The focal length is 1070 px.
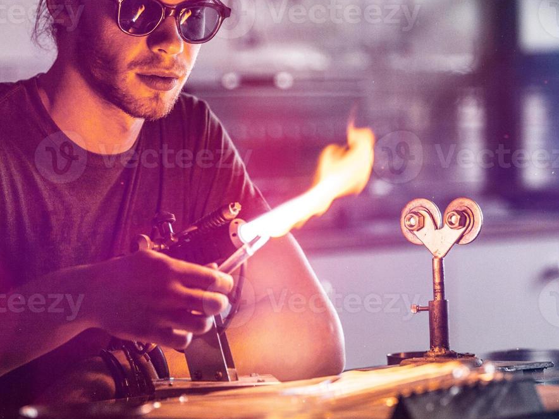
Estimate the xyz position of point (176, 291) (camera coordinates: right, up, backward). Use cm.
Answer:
(-11, -9, -115)

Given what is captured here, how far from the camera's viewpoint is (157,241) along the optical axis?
130 cm

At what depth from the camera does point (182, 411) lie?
102 cm

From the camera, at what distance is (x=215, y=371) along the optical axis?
50.8 inches

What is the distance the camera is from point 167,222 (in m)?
1.30

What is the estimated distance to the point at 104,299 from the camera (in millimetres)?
1221

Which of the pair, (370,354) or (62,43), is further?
(370,354)

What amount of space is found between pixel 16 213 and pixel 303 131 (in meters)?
1.72

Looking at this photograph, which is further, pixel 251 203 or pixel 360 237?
pixel 360 237

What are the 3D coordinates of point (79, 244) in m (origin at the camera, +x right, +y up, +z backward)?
(-0.30, -0.05, -1.61)

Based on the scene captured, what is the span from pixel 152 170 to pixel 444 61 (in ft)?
6.95

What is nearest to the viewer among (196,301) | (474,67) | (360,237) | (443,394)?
(443,394)

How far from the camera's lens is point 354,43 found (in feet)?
11.3

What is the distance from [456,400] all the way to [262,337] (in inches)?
27.2

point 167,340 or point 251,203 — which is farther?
point 251,203

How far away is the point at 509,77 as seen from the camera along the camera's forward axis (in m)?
3.60

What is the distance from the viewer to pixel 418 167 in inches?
137

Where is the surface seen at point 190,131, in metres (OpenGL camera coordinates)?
(-0.15, 0.13, -1.77)

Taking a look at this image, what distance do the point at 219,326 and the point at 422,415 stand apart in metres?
0.43

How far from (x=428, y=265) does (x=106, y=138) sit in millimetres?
1544

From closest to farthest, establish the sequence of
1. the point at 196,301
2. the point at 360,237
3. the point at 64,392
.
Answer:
1. the point at 196,301
2. the point at 64,392
3. the point at 360,237

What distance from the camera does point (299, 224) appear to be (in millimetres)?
1647

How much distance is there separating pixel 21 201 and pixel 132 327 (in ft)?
1.50
